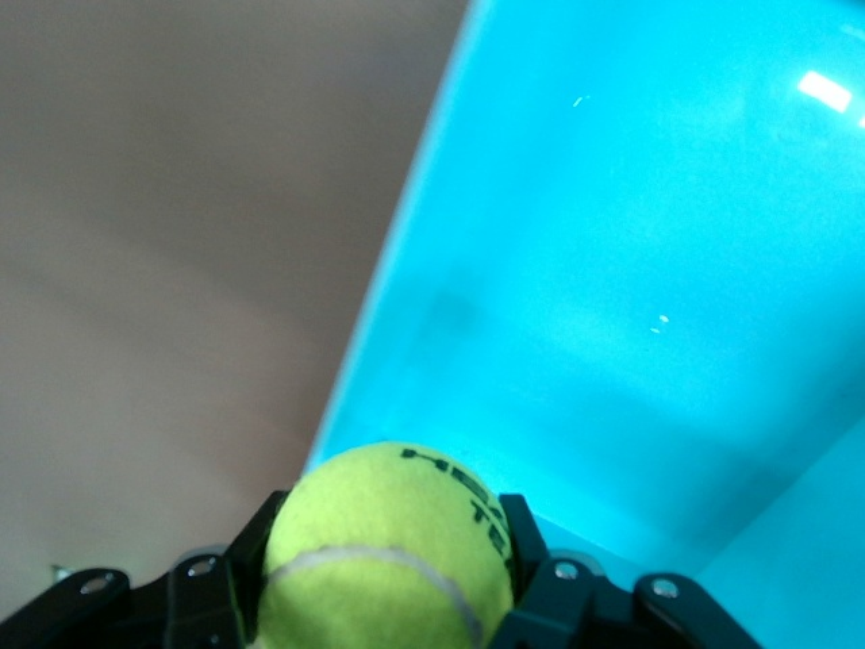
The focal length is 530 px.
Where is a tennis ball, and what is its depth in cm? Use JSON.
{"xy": [388, 555], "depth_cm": 10.9}
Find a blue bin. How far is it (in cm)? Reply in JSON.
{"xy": [614, 314], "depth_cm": 26.8}
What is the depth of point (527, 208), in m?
0.255
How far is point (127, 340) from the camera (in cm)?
35.4
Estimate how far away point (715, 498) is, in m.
0.300
